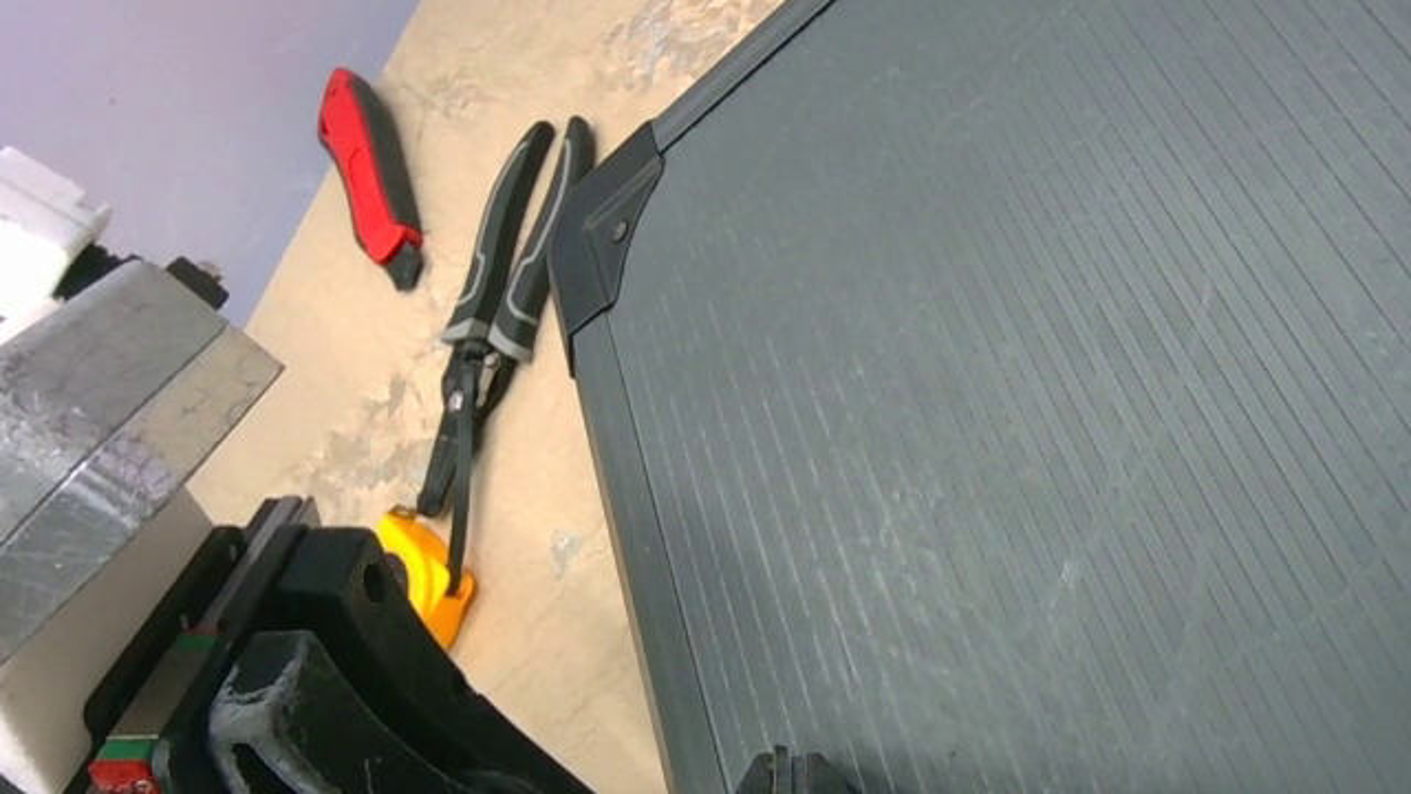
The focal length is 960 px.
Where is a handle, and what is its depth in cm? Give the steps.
Location: (516, 323)
Opposite edges: (508, 355), (583, 120)
Size in the image = √((583 − 508)² + (355 − 120)²) = 247 px
Physical size ≈ 10.3 cm
Distance from the camera = focal length × physical size / size in the image = 960 × 10.3 / 247 = 40.0 cm
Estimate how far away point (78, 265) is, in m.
0.140
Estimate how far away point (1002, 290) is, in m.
0.150
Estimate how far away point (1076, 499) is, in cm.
13.5
